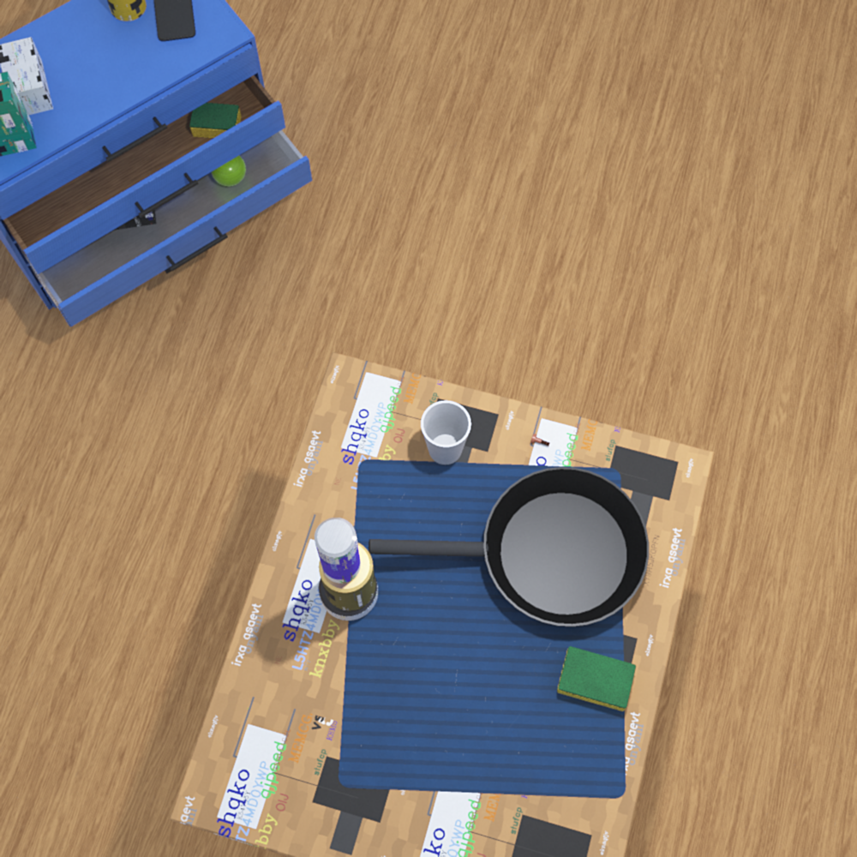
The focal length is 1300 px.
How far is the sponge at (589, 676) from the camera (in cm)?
179.4
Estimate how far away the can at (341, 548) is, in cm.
162.5
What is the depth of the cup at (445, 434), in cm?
202.2
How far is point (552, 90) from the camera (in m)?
3.19
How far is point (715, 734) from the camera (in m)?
2.61
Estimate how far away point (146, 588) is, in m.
2.73
